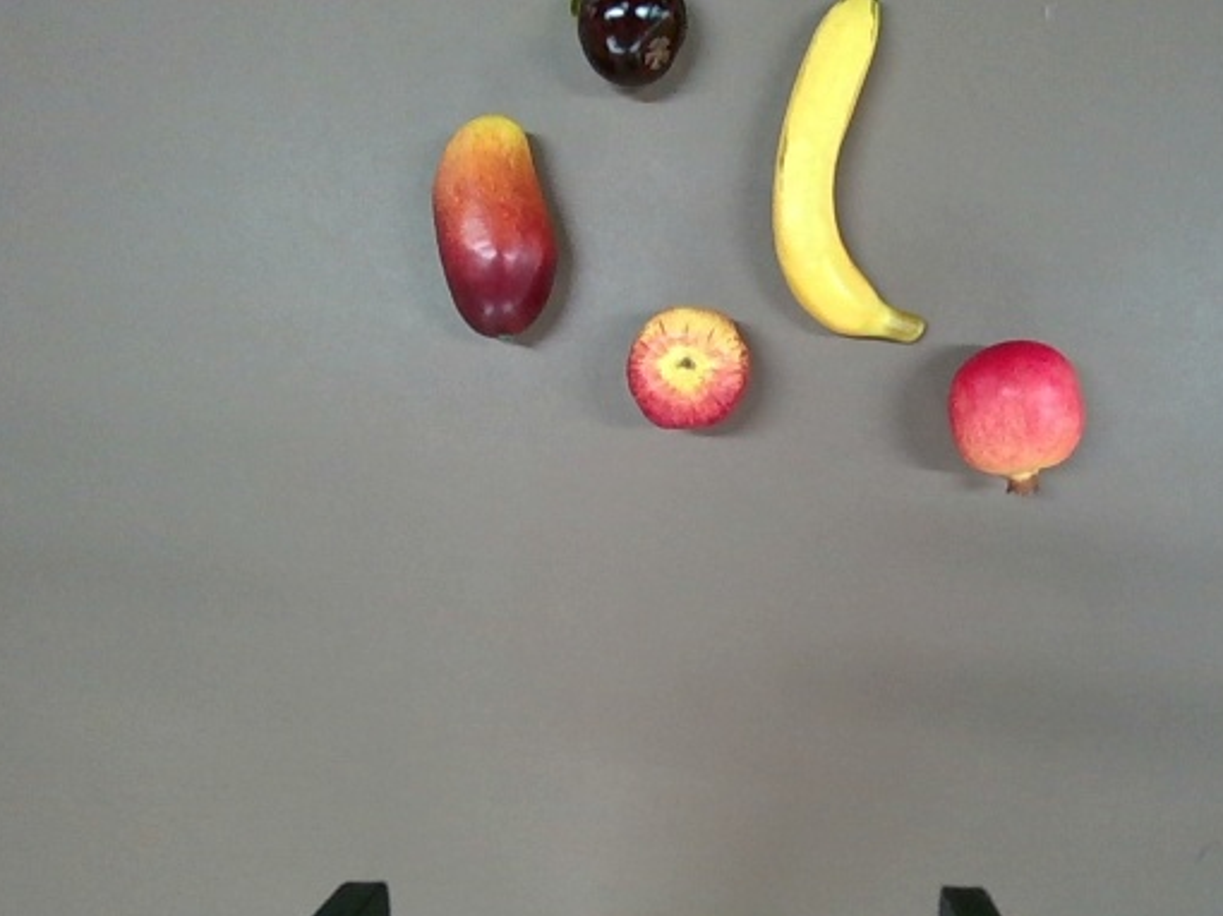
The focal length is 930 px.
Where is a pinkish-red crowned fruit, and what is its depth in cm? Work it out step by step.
Location: (1013, 411)
Edge pixels: (965, 461), (1066, 359)
Span in the image = sqrt((1066 - 965)^2 + (461 - 359)^2) = 144 px
Physical span: about 7.7 cm
Depth = focal length * physical span / span in the image = 930 * 7.7 / 144 = 49.7 cm
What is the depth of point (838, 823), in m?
0.645
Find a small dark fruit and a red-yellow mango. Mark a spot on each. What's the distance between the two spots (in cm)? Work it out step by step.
Small dark fruit: pixel (629, 37), depth: about 50.0 cm
Red-yellow mango: pixel (492, 221), depth: about 51.9 cm
Offset in the image plane: about 12.2 cm
Depth offset = 51.9 - 50.0 = 1.9 cm
Total distance = sqrt(offset in the image plane^2 + depth offset^2) = sqrt(12.2^2 + 1.9^2) = 12.3 cm
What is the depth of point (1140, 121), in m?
0.536
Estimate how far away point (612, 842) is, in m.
0.659
